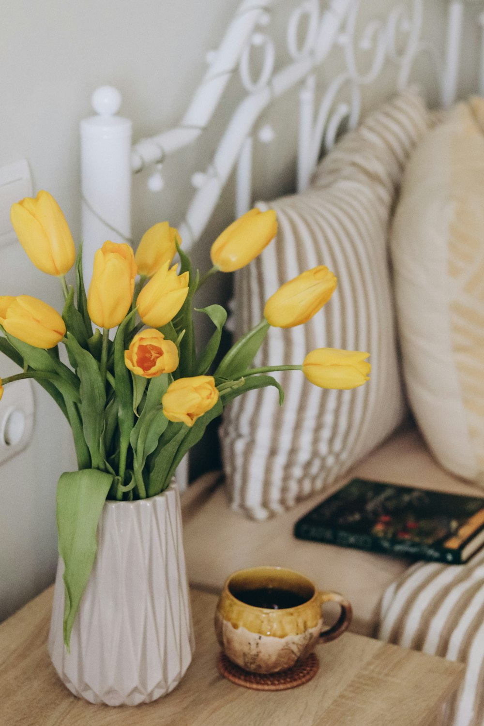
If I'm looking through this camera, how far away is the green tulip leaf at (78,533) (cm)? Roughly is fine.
roughly 112 centimeters
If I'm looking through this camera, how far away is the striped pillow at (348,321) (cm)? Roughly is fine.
roughly 160 centimeters
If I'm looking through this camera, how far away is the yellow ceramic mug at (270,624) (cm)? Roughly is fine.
roughly 120 centimeters
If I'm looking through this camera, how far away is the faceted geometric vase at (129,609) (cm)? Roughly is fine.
roughly 115 centimeters
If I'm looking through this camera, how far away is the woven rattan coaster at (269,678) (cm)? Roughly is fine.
roughly 123 centimeters
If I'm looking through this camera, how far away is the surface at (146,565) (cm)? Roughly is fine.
roughly 115 centimeters
